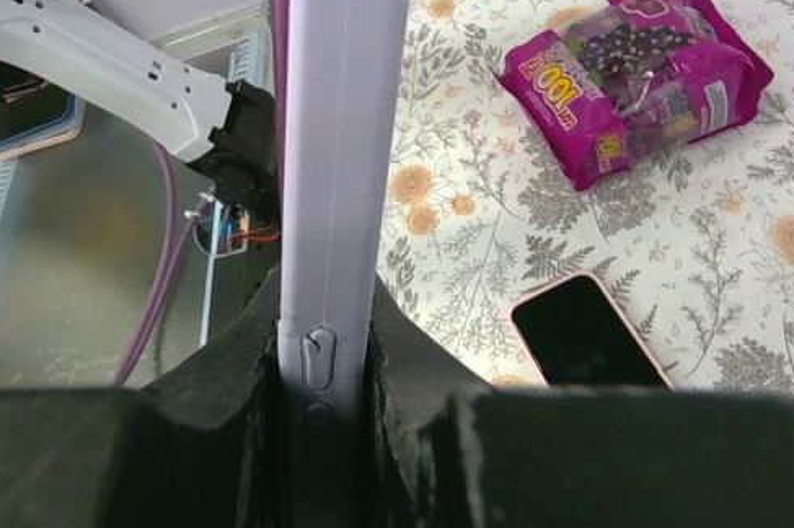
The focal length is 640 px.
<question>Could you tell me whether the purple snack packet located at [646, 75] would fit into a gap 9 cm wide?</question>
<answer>No.</answer>
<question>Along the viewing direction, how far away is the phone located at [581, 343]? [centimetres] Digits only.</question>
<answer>46.1</answer>
